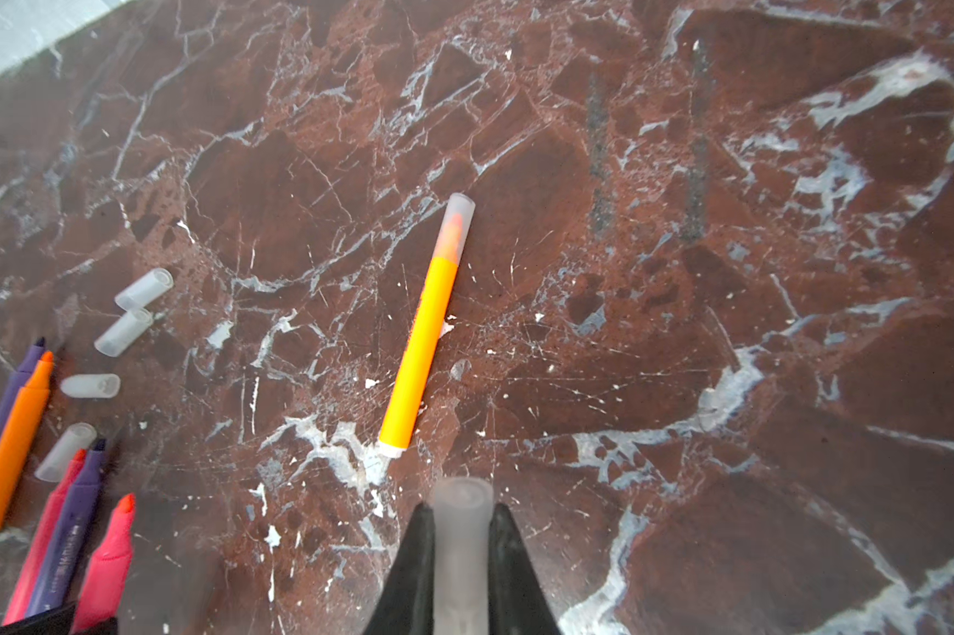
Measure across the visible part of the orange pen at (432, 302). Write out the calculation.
Actual size ~ 13.8 cm
Edge pixels: (389, 456), (463, 195)
Apparent size = sqrt((463 - 389)**2 + (456 - 195)**2) = 271 px
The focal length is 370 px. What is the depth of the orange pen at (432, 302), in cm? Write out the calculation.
Depth = focal length * actual size / apparent size = 370 * 13.8 / 271 = 18.8 cm
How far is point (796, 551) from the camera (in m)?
0.141
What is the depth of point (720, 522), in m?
0.149
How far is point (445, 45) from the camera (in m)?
0.248
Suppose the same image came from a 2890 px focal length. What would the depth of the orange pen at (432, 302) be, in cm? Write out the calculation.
Depth = focal length * actual size / apparent size = 2890 * 13.8 / 271 = 147.2 cm
